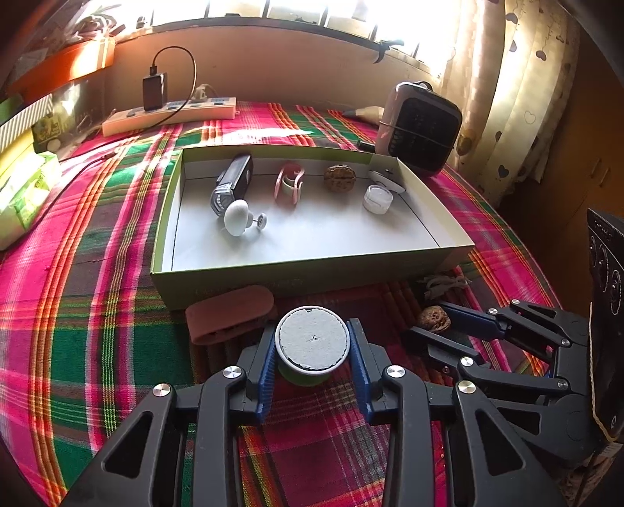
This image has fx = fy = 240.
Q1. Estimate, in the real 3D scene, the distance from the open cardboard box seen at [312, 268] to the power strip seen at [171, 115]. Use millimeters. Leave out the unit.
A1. 369

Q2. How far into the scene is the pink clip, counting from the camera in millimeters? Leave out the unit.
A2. 210

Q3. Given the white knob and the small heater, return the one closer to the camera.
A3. white knob

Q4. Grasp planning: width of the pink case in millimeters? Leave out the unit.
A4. 23

